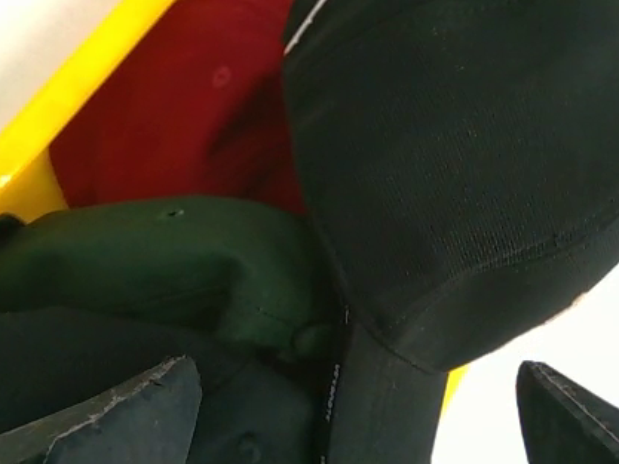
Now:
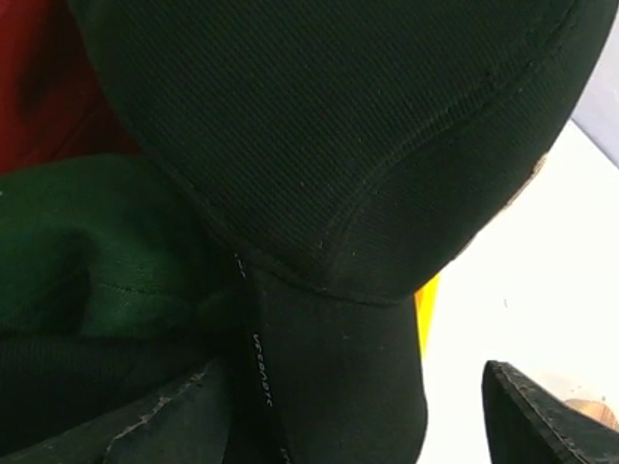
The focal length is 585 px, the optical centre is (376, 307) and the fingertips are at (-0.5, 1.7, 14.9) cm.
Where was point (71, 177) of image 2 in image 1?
[236, 216]
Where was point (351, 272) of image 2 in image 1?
[415, 341]
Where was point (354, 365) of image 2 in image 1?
[392, 410]
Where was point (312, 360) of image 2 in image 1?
[366, 397]
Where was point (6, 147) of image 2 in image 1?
[190, 175]
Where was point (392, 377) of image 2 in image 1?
[415, 431]
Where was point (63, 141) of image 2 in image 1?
[230, 177]
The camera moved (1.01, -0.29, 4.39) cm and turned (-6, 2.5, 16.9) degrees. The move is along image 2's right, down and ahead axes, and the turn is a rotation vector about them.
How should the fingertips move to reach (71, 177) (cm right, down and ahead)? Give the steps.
In image 1: (236, 216)
Lens distortion: small
Without the rotation = (236, 216) rotated by (6, -2.5, -16.9) degrees = (176, 202)
Shift in x = 176 - 71 = 105 px
Pixels from centre = 176 - 376 = -200 px
Depth = (focal length × move right - pixels from centre × move ahead) / shift = (585 × 1.01 - (-200) × 4.39) / 105 = (590.85 - (-878)) / 105 = 1468.85 / 105 = 14.0 cm
Right of the camera = (x - centre x) × depth / focal length = (71 - 376) × 14.0 / 585 = -7.3 cm
Down from the camera = (y - centre y) × depth / focal length = (177 - 307) × 14.0 / 585 = -3.1 cm
Offset = (right, down, depth) - fingertips = (-7.3, -3.1, 14.0) - (-0.5, 1.7, 14.9) = (-6.8, -4.8, -0.9) cm
Between the fingers? no
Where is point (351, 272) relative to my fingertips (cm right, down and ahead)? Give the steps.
In image 1: (415, 341)
Lens distortion: small
Without the rotation = (415, 341) rotated by (6, -2.5, -16.9) degrees = (389, 271)
Shift in x = 389 - 351 = 38 px
Pixels from centre = 389 - 376 = 13 px
Depth = (focal length × move right - pixels from centre × move ahead) / shift = (585 × 1.01 - 13 × 4.39) / 38 = (590.85 - 57.07) / 38 = 533.78 / 38 = 14.0 cm
Right of the camera = (x - centre x) × depth / focal length = (351 - 376) × 14.0 / 585 = -0.6 cm
Down from the camera = (y - centre y) × depth / focal length = (272 - 307) × 14.0 / 585 = -0.8 cm
Offset = (right, down, depth) - fingertips = (-0.6, -0.8, 14.0) - (-0.5, 1.7, 14.9) = (-0.1, -2.5, -0.9) cm
Between the fingers? no
